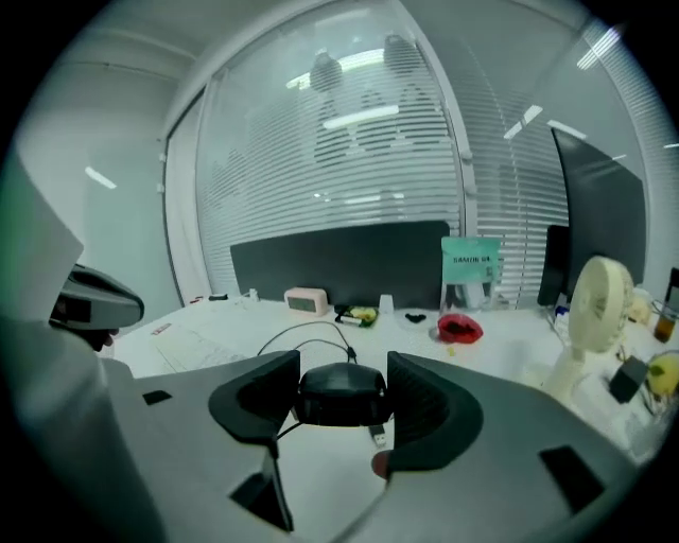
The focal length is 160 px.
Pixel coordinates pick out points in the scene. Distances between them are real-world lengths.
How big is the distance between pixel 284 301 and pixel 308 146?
58.4cm

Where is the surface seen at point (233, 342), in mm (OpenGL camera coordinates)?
(-290, -191, -369)

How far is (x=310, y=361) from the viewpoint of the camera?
0.987ft

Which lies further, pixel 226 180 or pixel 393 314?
pixel 226 180

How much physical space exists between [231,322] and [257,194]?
520mm

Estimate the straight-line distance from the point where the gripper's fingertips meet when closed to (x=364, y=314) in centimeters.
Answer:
33.1

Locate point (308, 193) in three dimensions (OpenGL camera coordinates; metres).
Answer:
(-0.114, 0.274, -0.522)

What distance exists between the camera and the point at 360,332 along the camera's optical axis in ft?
1.26

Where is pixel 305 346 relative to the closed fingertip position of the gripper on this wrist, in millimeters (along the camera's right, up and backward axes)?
(-76, -120, -242)

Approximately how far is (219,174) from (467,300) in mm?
1202

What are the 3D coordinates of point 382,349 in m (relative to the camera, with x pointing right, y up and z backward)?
(0.088, -0.164, -0.315)

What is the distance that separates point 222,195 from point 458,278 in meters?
1.06

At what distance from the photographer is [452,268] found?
359mm

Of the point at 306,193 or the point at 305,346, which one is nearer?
the point at 305,346

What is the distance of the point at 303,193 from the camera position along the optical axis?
52.7 centimetres

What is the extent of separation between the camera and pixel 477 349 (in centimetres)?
25.2

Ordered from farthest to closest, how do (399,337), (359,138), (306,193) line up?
(306,193) → (359,138) → (399,337)

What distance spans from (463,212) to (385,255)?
24.6 cm

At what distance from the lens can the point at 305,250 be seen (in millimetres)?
507

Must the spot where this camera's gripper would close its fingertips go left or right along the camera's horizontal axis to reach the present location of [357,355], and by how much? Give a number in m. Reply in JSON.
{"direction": "right", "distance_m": 0.040}

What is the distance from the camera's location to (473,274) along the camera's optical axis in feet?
1.13

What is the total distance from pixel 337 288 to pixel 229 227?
65.2cm

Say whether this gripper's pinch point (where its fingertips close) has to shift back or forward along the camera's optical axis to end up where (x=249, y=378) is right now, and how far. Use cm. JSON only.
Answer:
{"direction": "back", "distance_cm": 4.4}

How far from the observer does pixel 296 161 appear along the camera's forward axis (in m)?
0.51

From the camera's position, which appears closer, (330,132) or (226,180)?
(330,132)

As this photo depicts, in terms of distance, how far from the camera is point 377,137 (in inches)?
15.79

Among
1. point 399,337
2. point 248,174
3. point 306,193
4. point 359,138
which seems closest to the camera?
point 399,337
